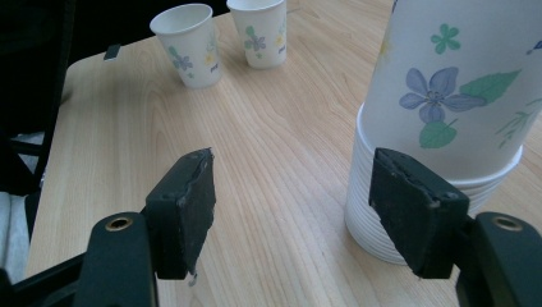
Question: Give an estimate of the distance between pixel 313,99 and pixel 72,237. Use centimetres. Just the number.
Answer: 26.6

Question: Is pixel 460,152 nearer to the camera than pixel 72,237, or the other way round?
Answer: pixel 460,152

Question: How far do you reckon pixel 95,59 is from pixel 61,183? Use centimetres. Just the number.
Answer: 26.8

